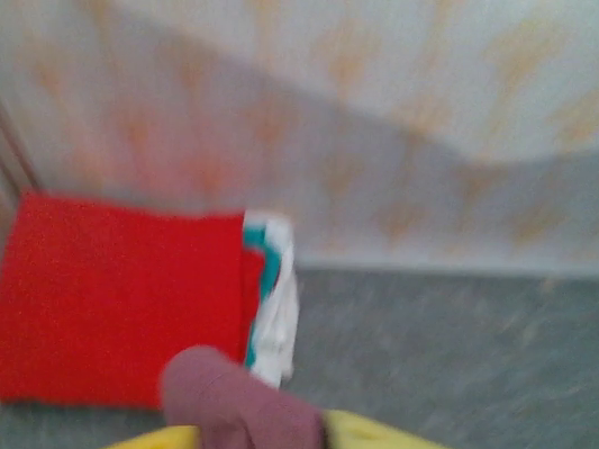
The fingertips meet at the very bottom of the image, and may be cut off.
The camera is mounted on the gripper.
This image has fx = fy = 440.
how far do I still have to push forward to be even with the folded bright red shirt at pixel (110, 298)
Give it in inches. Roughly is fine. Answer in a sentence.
The along-axis distance from the fingertips to the folded bright red shirt at pixel (110, 298) works out to 12 inches.
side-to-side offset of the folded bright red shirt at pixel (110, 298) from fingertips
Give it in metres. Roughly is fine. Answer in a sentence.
In the left-right direction, the folded bright red shirt at pixel (110, 298) is displaced from the claw by 0.14 metres left.
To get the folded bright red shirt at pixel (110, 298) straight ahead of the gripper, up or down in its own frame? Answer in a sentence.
For pointing at the folded bright red shirt at pixel (110, 298), the required vertical shift in the gripper's own frame is down.
